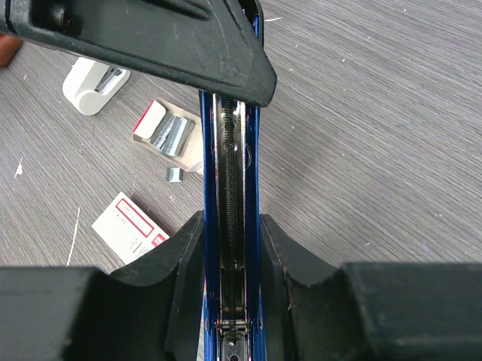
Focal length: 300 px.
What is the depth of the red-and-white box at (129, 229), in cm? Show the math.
Real size ≈ 3.9 cm
Edge pixels: (110, 248), (146, 213)
Size in pixels = √((146 − 110)² + (248 − 213)²) = 50 px
Distance from the camera = focal length × real size / size in pixels = 300 × 3.9 / 50 = 23.4 cm
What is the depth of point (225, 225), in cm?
12.3
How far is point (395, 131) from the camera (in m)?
0.213
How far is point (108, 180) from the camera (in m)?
0.270
